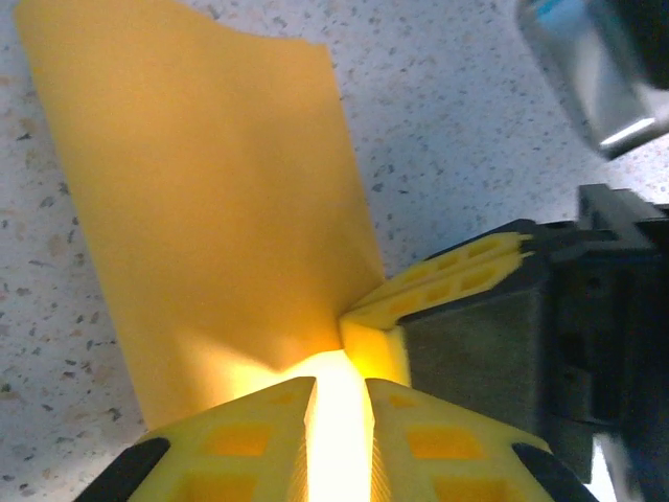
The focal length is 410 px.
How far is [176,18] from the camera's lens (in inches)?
4.72

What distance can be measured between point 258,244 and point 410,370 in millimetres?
60

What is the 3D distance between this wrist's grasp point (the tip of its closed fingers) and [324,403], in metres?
0.05

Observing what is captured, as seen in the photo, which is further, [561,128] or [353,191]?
[561,128]

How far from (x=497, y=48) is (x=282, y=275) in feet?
0.48

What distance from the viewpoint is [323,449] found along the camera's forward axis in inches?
5.43

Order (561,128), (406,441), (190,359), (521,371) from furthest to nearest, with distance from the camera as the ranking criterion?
(561,128) → (190,359) → (521,371) → (406,441)

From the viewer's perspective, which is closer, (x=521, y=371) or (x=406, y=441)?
(x=406, y=441)

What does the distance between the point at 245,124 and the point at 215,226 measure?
0.03 m

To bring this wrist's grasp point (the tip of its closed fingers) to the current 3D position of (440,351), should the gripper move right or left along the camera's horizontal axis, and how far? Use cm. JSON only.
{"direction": "right", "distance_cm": 2.6}

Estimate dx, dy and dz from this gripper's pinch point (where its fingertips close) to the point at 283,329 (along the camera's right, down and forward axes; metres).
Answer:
(-0.018, -0.008, 0.040)

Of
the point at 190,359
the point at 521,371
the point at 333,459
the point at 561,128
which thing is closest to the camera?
the point at 521,371

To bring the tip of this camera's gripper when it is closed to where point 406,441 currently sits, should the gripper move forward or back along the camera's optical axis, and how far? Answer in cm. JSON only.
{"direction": "back", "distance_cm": 2.8}

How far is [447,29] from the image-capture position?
0.563 feet

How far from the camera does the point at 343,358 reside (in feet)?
0.47

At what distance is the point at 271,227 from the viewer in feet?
0.43

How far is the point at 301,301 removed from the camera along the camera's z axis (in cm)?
13.6

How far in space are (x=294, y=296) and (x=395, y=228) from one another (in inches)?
1.89

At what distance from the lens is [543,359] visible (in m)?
0.09

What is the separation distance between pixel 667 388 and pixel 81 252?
0.462 feet

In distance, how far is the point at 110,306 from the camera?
0.11 meters

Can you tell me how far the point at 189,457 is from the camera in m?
0.06

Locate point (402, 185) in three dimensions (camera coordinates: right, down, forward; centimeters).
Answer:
(2.7, -2.5, 15.8)

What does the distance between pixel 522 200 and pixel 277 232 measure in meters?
0.12

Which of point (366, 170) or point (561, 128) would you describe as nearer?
point (366, 170)

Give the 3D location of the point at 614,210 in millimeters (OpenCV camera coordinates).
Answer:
(81, -11, 116)

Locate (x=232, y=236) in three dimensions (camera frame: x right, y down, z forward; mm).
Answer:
(-31, -4, 126)
